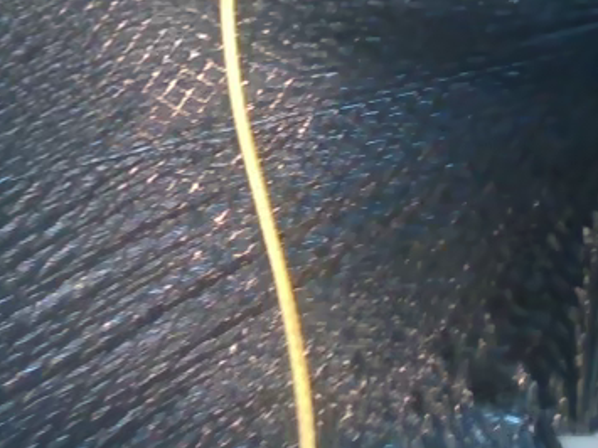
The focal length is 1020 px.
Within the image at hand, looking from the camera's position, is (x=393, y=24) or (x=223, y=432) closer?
(x=223, y=432)

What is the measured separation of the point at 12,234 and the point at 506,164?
0.220 meters

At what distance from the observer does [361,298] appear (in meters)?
0.442

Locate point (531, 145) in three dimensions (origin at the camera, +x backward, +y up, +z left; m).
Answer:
(-0.469, 0.036, -0.105)

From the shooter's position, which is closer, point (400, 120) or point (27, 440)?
point (27, 440)

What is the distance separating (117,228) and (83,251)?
0.058ft

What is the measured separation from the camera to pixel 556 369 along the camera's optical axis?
17.12 inches

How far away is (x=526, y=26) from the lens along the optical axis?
0.486 metres

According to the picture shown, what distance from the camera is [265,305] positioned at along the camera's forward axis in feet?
1.439

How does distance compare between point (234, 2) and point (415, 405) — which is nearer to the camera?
point (415, 405)

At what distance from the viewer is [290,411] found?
0.425 m

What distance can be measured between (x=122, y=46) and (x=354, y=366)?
0.179m

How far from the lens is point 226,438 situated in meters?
0.420

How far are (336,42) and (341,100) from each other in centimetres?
2.9

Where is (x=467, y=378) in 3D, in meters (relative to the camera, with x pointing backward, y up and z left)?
(-0.432, -0.064, -0.070)

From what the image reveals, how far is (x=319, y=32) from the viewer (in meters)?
0.476

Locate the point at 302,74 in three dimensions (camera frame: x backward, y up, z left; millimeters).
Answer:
(-469, 68, -2)

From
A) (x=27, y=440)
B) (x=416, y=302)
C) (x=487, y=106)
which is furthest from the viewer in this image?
(x=487, y=106)

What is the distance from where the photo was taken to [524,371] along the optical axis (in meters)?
0.434

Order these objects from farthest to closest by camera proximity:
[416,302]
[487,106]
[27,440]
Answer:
[487,106] > [416,302] > [27,440]

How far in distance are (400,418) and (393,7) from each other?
190mm

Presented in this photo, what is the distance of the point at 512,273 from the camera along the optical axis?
0.447 meters

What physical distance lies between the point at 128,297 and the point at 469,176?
6.28 inches
